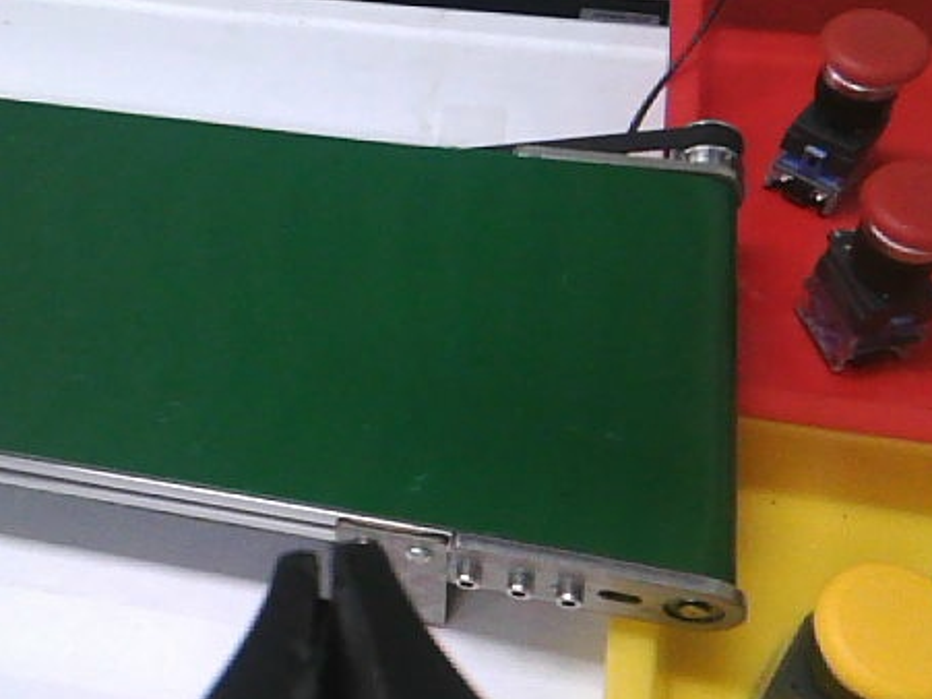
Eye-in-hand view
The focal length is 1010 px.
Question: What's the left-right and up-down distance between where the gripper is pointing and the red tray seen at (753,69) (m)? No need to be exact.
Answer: Right by 0.20 m, then up by 0.03 m

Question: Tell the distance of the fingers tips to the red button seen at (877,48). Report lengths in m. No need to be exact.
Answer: 0.35 m

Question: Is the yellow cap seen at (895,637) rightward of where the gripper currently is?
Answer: Yes

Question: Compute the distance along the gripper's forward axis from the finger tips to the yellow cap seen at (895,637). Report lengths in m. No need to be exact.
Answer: 0.12 m

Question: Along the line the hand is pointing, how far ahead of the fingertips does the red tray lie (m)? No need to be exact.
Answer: 0.40 m

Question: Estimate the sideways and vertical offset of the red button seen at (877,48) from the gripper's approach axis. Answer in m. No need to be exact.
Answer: Right by 0.20 m, then up by 0.04 m

